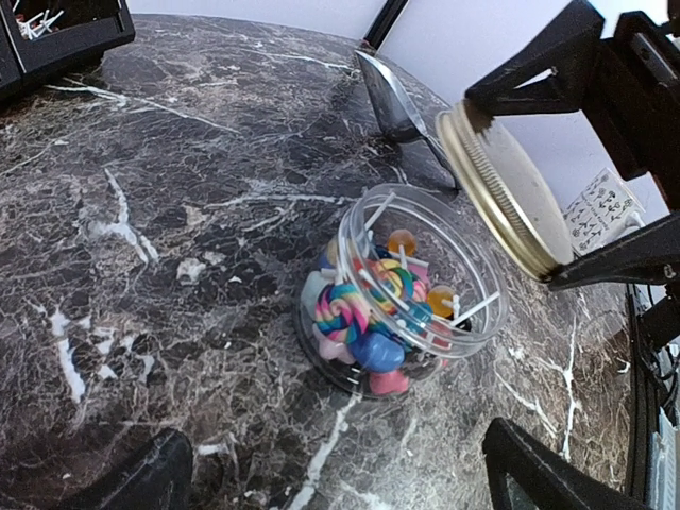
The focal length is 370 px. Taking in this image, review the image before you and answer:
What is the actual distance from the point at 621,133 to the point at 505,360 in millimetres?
162

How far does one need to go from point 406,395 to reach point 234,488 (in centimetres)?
9.6

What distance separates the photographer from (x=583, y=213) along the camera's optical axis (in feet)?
1.38

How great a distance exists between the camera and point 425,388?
180 millimetres

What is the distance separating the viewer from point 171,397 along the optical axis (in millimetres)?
123

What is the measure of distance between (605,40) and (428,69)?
0.67m

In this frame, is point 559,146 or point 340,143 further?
point 559,146

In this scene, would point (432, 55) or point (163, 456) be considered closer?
point (163, 456)

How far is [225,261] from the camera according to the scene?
17.6 centimetres

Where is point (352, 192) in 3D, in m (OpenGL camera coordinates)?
(0.016, 0.047, -0.266)

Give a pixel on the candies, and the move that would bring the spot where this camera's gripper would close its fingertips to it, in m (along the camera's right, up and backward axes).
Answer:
[367, 308], offset (0.011, 0.034, -0.046)

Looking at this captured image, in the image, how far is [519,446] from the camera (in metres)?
0.07

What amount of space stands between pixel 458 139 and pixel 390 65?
0.61m

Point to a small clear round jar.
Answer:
[397, 298]

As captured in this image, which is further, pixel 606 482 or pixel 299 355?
pixel 606 482

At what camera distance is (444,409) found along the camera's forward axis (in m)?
0.18

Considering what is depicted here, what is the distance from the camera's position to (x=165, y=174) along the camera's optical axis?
0.636 feet

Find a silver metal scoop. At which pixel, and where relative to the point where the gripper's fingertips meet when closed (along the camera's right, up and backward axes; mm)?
[393,96], offset (57, 206, -228)

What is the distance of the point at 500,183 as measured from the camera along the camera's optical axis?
0.11 m

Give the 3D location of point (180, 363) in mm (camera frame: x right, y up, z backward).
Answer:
(-60, -43, -133)
